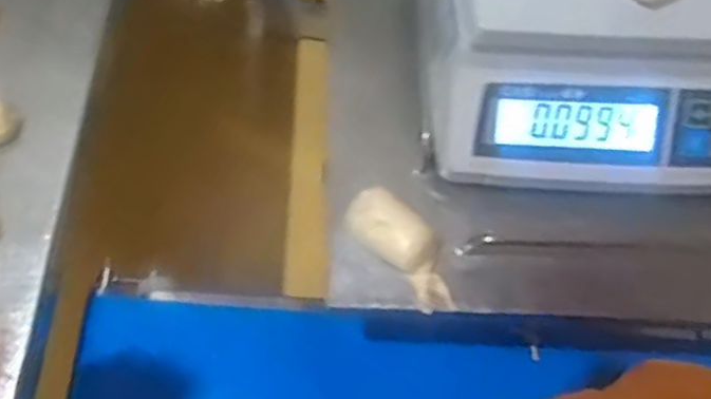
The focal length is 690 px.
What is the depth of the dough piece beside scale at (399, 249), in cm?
51.9
